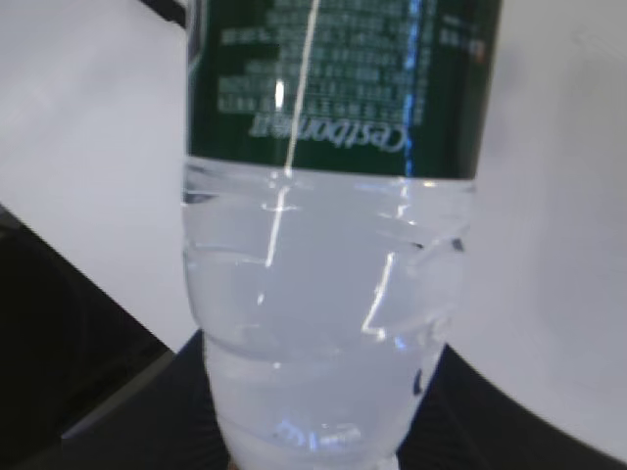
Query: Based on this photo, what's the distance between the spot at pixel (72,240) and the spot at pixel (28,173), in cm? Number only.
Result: 5.1
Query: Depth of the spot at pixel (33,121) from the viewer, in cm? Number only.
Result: 31.0
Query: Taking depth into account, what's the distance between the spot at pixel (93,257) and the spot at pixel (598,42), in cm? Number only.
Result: 34.1
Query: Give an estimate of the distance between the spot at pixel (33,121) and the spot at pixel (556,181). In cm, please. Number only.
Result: 33.1
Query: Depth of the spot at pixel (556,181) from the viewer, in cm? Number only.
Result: 29.8
